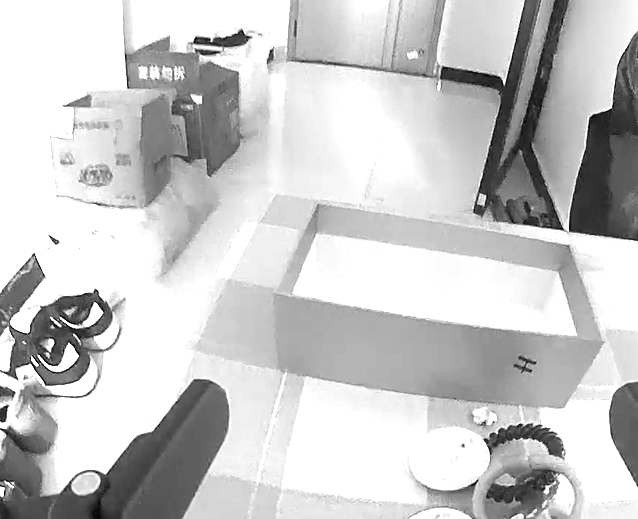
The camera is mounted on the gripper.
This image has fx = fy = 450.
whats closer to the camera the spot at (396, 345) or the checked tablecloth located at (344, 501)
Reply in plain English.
The checked tablecloth located at (344, 501) is the nearer one.
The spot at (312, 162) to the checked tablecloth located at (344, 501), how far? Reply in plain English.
It's about 127.9 cm.
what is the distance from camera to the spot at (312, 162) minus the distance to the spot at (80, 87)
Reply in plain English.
Estimated 44.2 cm.
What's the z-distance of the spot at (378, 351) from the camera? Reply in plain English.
Roughly 23.6 cm.
